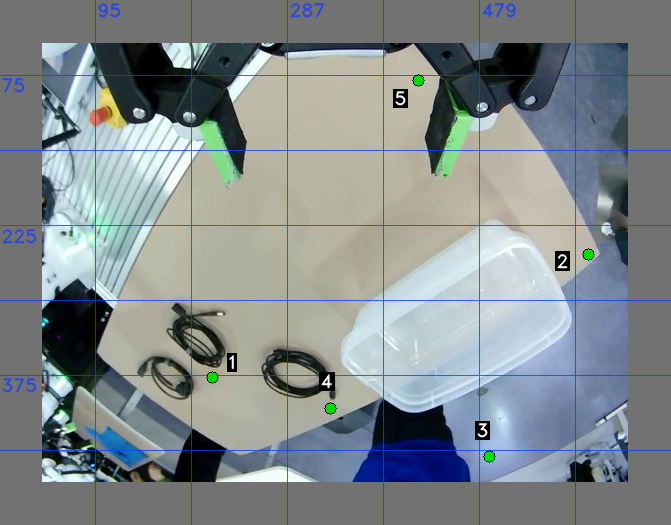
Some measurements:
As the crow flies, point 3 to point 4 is 255.8 centimetres.
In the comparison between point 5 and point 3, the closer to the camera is point 5.
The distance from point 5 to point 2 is 41.2 centimetres.
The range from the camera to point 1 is 75.8 centimetres.
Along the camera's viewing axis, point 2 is 46.4 centimetres out.
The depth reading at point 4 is 74.2 centimetres.
